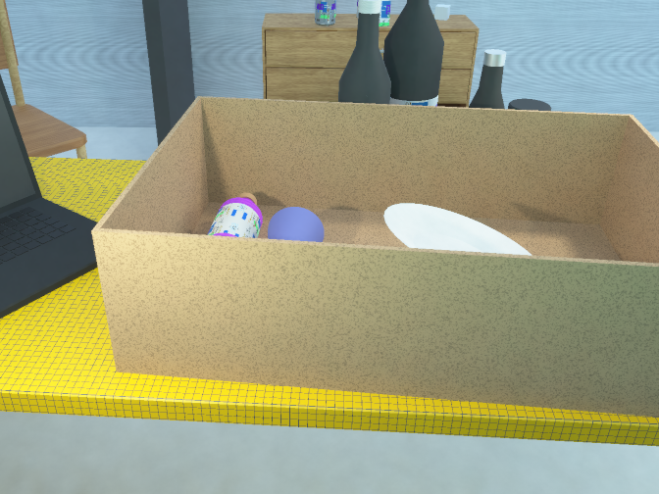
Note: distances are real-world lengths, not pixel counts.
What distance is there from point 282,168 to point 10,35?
1477 mm

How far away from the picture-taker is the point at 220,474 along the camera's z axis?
4.728 feet

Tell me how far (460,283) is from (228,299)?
8.49 inches

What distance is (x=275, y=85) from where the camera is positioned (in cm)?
239.0

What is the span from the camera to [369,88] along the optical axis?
3.061ft

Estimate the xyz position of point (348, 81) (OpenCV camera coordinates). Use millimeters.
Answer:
(27, -234, 941)

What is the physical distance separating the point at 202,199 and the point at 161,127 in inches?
74.38

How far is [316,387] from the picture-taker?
676 mm

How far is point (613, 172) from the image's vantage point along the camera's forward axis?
37.48 inches

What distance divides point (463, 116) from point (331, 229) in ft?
0.794

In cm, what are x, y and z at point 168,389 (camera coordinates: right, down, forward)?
(-16.4, 14.5, 66.8)

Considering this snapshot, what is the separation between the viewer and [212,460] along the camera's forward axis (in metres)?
1.475

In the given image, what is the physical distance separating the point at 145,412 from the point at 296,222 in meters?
0.297

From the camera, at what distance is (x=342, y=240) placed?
933mm

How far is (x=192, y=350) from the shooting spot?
2.179 feet

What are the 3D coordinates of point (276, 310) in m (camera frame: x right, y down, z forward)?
(-0.051, 0.060, 0.630)

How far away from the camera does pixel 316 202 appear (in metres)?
1.011

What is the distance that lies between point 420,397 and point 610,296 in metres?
0.205
